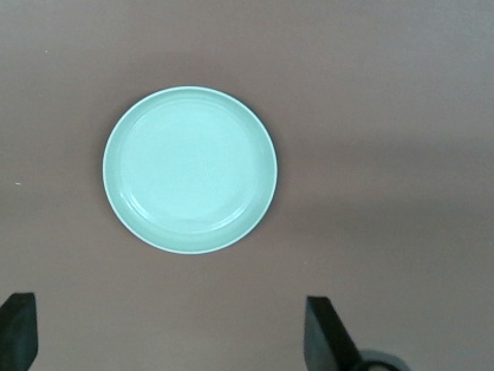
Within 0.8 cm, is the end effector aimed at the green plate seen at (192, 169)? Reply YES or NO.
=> NO
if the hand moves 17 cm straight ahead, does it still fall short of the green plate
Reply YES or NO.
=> YES
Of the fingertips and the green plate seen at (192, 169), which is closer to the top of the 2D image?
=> the green plate seen at (192, 169)
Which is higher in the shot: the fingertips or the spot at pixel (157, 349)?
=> the fingertips
